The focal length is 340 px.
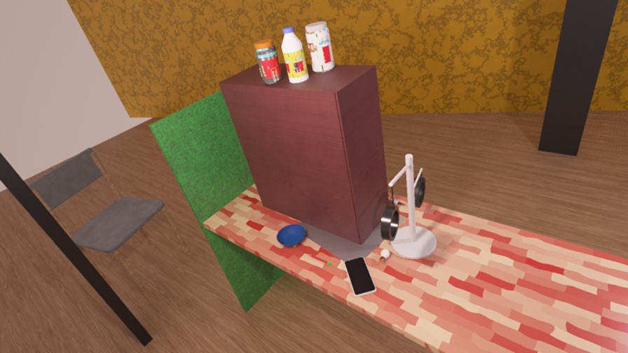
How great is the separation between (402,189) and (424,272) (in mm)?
1489

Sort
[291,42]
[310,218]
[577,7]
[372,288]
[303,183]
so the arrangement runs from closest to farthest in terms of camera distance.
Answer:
1. [291,42]
2. [372,288]
3. [303,183]
4. [310,218]
5. [577,7]

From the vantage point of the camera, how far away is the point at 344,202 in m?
1.15

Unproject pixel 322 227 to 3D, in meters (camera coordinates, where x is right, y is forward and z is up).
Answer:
(0.032, 1.331, -0.203)

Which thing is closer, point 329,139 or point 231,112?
point 329,139

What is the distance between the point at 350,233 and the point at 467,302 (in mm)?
430

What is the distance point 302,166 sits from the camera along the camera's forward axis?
118.8cm

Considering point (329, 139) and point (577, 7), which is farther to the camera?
point (577, 7)

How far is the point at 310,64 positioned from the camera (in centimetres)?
118.7

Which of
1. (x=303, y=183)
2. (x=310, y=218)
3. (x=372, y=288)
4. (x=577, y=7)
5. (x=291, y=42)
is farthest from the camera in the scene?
(x=577, y=7)

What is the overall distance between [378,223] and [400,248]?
0.514ft

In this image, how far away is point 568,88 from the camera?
224.9 centimetres

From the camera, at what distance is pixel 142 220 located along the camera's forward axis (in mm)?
2032

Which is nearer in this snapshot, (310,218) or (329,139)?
(329,139)

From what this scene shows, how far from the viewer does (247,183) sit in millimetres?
1684

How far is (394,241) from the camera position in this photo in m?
1.20

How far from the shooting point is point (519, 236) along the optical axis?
3.688 feet

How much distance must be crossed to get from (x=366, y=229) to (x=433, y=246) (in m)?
0.23

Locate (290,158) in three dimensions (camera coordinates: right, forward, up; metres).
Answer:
(-0.084, 1.207, 0.064)

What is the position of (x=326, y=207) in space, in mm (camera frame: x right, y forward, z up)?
(45, 1236, -114)

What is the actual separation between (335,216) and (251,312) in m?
1.00

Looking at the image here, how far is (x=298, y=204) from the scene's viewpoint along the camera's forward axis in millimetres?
1344

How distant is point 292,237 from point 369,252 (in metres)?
0.31
